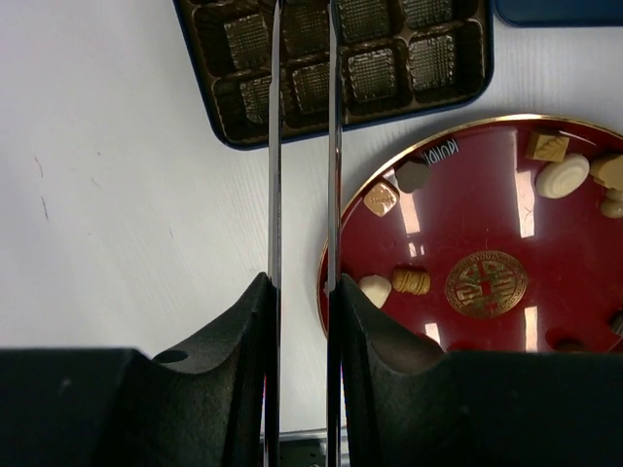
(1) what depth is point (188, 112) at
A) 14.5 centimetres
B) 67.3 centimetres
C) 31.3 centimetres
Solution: C)
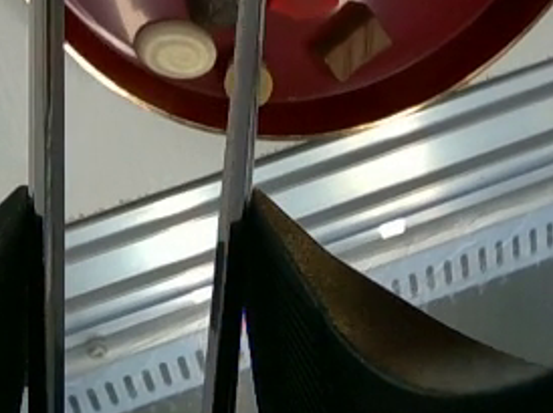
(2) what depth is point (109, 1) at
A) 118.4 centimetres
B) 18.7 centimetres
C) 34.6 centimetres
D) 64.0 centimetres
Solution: C)
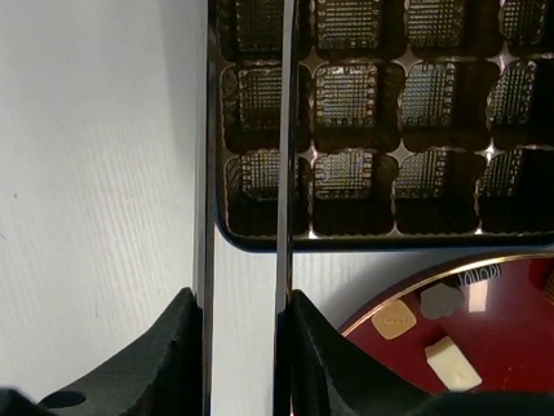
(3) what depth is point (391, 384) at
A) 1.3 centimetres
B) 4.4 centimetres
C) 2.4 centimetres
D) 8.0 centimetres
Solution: D)
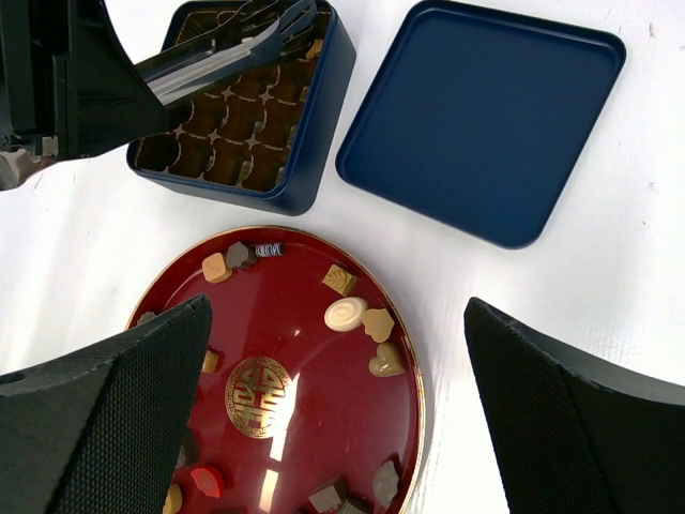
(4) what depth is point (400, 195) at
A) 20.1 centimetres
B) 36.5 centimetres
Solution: B)
